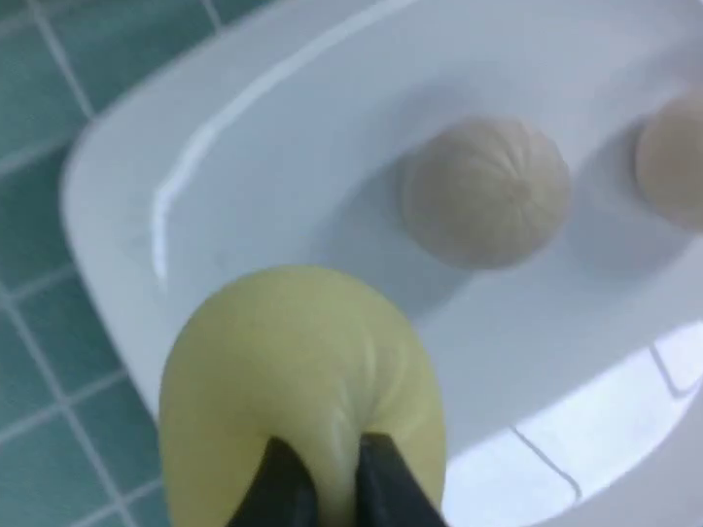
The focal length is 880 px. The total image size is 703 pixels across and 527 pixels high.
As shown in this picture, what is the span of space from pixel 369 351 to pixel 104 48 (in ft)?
0.62

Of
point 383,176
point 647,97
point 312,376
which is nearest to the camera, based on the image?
point 312,376

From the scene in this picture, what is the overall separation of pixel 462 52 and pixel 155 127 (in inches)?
4.17

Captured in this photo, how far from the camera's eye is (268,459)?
10.6 centimetres

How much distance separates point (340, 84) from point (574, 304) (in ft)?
0.37

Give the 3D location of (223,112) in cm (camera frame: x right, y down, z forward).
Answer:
(-4.0, -4.7, 27.2)

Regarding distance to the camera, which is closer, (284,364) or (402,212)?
(284,364)

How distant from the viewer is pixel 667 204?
30.1cm

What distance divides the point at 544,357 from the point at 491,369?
20 millimetres

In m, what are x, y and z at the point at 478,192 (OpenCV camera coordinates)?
(0.037, -0.021, 0.262)

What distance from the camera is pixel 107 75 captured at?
0.27 m

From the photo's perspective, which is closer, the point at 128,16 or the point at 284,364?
the point at 284,364

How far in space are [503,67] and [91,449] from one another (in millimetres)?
185

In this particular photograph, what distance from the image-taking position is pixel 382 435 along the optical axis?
0.381 feet

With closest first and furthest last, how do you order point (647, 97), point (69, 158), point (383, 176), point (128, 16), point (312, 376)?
point (312, 376), point (69, 158), point (128, 16), point (383, 176), point (647, 97)

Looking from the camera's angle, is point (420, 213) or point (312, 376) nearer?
point (312, 376)

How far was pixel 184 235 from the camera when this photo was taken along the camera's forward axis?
273mm

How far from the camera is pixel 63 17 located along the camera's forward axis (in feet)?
0.87

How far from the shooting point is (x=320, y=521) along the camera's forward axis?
9.8 cm

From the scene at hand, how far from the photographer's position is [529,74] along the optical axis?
0.30m

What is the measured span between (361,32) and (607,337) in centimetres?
13.7

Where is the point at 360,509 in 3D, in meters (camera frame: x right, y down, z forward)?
(0.001, 0.027, 0.095)

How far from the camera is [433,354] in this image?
11.83 inches
